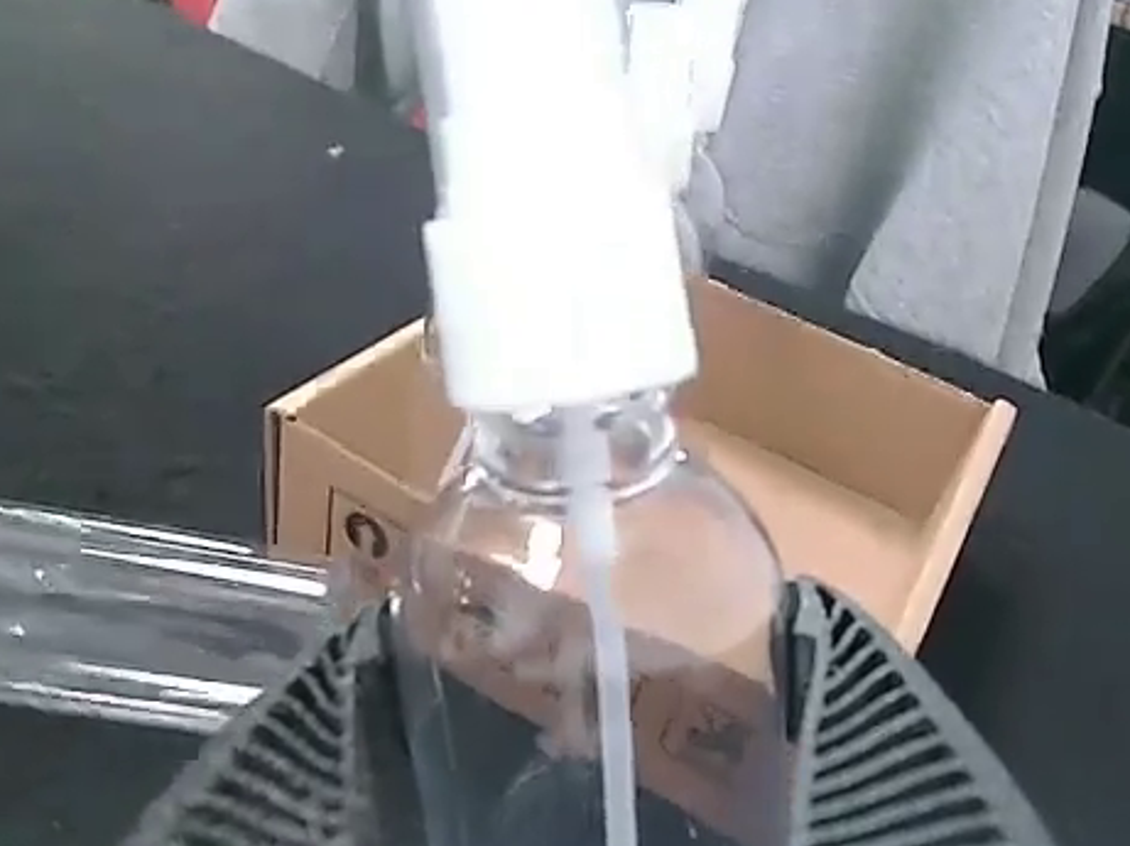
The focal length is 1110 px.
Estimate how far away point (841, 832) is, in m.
0.095
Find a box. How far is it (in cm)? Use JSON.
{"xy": [861, 459], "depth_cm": 37.9}
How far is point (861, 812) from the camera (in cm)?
9.7
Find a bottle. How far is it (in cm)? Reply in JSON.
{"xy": [60, 611], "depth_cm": 22.6}
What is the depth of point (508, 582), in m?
0.114
